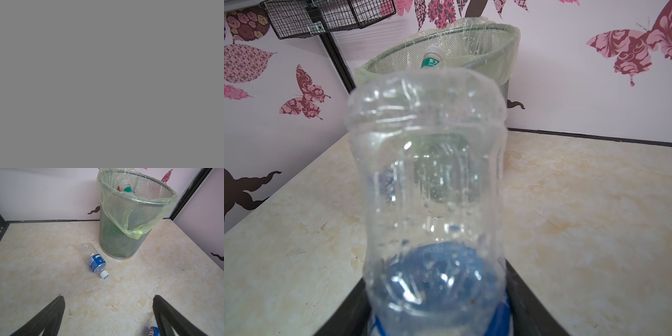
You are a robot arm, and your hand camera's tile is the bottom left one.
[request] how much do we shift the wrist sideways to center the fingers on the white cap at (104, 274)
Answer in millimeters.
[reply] left by 10 millimeters
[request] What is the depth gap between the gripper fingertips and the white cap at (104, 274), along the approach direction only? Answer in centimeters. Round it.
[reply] 21 centimeters
